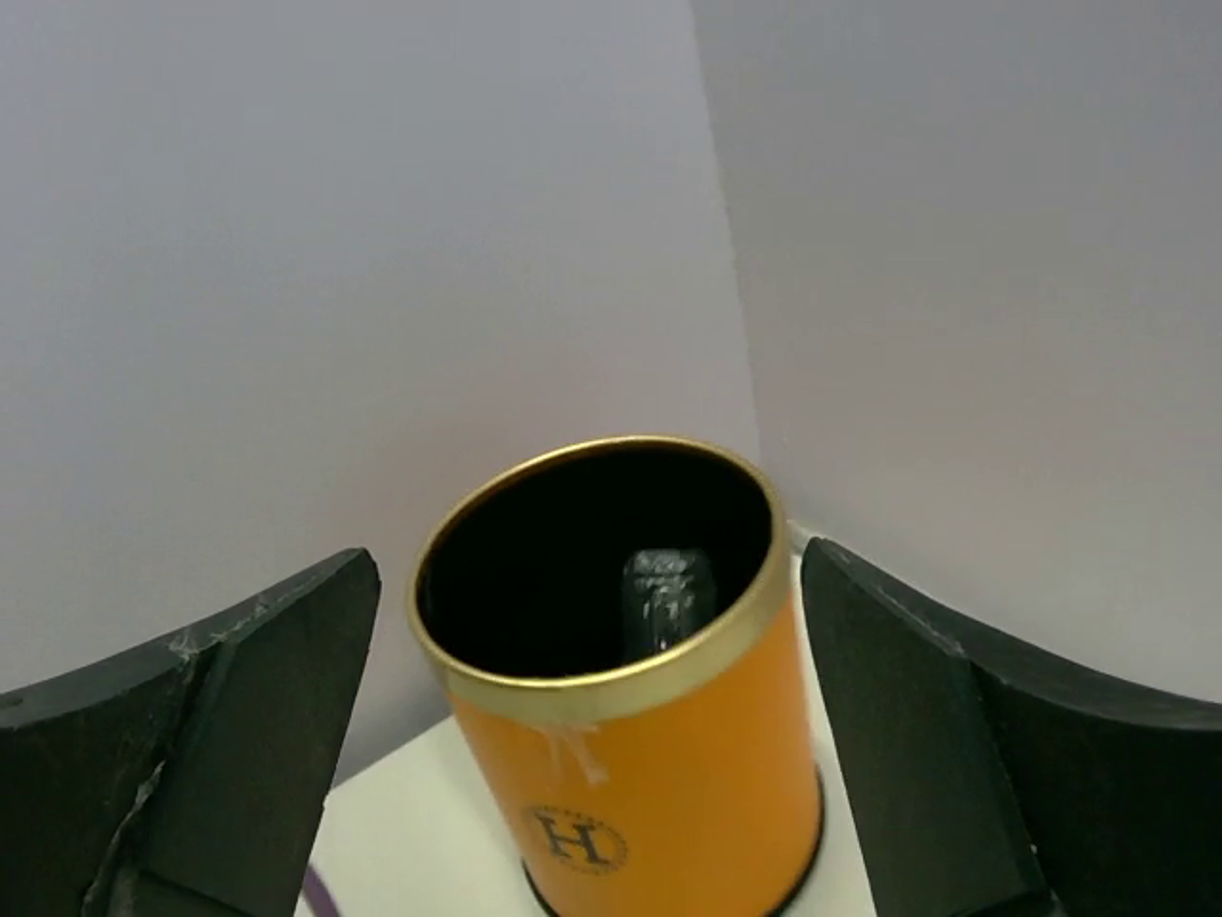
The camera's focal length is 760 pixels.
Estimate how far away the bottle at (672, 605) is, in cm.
52.0
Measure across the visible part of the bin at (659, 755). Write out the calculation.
True size ~ 19.4 cm
Opposite edges: (454, 708), (800, 663)
Size in pixels = sqrt((800 - 454)**2 + (708 - 663)**2) = 349 px
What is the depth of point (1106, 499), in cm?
49.9
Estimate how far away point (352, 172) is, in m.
0.52
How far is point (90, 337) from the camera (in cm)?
47.2
